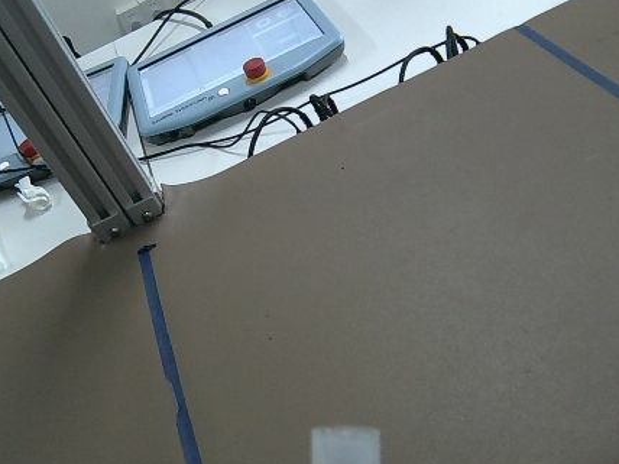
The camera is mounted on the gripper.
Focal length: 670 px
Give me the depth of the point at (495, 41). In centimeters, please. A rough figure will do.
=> Approx. 64 cm
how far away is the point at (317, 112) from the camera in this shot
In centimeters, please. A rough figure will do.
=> Approx. 72 cm
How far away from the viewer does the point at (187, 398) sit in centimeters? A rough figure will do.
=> Approx. 45 cm
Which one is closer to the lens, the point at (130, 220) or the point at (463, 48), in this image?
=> The point at (130, 220)
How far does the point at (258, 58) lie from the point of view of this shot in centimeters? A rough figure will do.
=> Approx. 87 cm
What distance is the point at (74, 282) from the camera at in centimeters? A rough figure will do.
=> Approx. 58 cm
